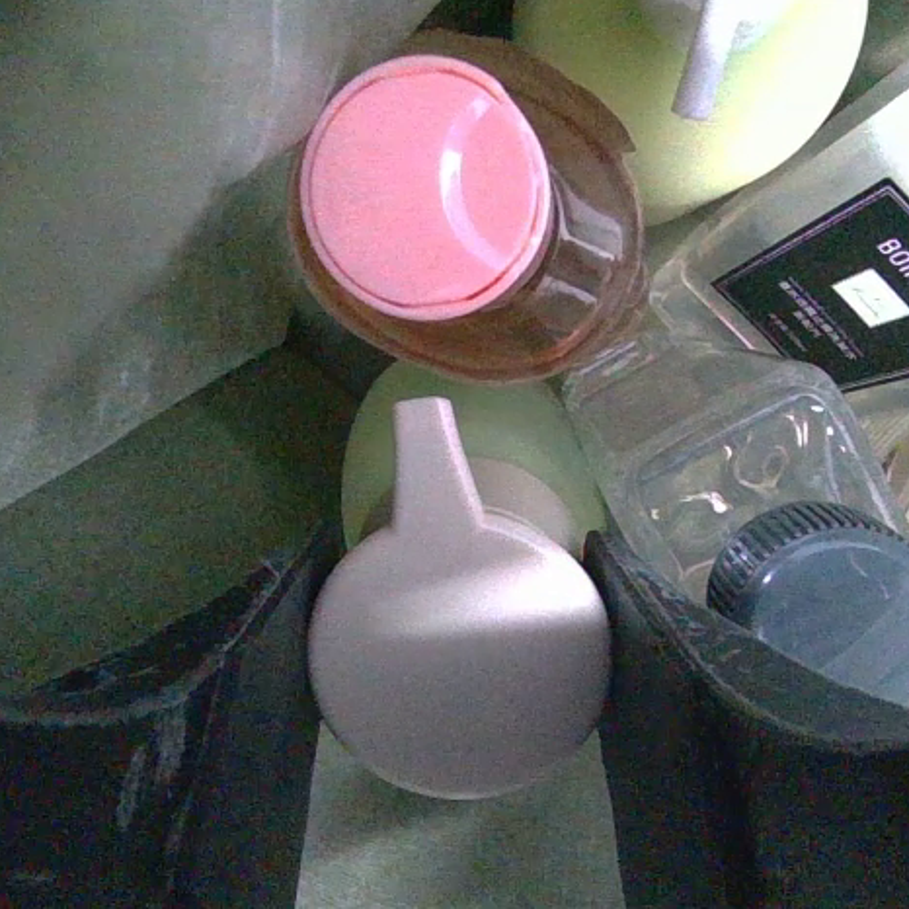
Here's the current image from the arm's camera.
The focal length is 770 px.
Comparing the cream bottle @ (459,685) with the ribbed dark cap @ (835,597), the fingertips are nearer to the cream bottle.
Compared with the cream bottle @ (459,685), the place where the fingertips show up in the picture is higher.
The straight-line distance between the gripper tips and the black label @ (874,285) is 11.6 cm.
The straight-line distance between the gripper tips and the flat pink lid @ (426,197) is 7.6 cm.
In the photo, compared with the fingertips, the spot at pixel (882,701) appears lower.
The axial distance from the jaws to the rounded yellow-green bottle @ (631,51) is 6.8 cm.
